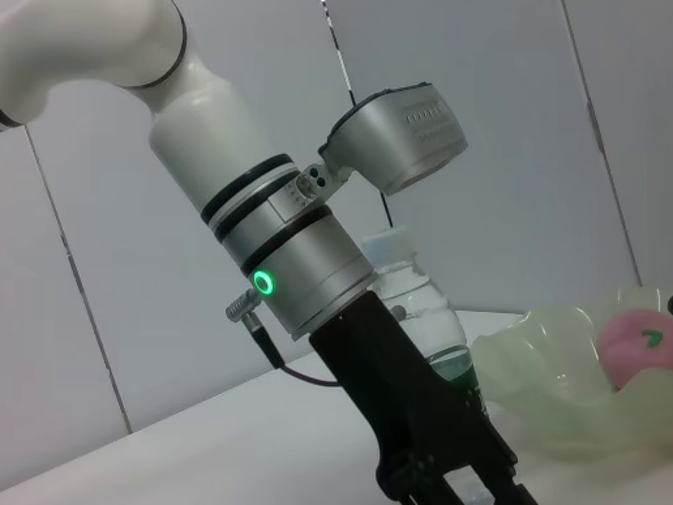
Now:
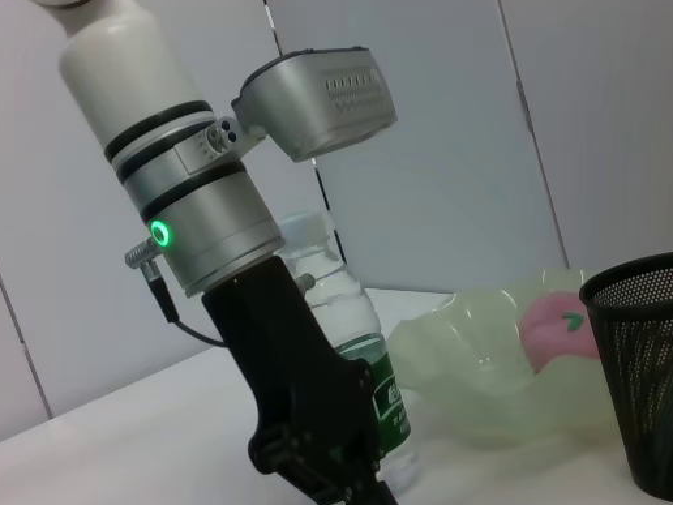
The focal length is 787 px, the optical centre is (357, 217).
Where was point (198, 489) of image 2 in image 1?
[286, 498]
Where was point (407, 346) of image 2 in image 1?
[487, 362]
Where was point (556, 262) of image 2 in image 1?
[628, 280]
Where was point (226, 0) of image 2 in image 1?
[294, 30]
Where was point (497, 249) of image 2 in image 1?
[566, 268]
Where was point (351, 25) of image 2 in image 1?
[417, 51]
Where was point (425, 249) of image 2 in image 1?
[492, 269]
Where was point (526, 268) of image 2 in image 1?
[596, 286]
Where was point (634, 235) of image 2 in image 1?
out of view
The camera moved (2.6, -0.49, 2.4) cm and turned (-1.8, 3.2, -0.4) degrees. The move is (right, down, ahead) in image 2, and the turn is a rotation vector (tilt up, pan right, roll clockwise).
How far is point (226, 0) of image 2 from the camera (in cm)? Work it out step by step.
Match in image 1: (294, 30)
Lens distortion: small
Without the rotation = (294, 30) rotated by (1.8, -3.2, 0.4) degrees = (250, 2)
Disparity in x = 250 - 226 = 24 px
Pixels from centre = 250 - 357 = -107 px
Depth = (focal length * move right - pixels from centre * move ahead) / disparity = (787 * 2.6 - (-107) * 2.4) / 24 = (2046.2 - (-256.8)) / 24 = 2303 / 24 = 96.0 cm
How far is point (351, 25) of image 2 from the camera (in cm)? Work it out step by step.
Match in image 1: (417, 51)
Lens distortion: small
Without the rotation = (417, 51) rotated by (1.8, -3.2, 0.4) degrees = (374, 26)
Disparity in x = 374 - 351 = 23 px
Pixels from centre = 374 - 357 = 17 px
Depth = (focal length * move right - pixels from centre * move ahead) / disparity = (787 * 2.6 - 17 * 2.4) / 23 = (2046.2 - 40.8) / 23 = 2005.4 / 23 = 87.2 cm
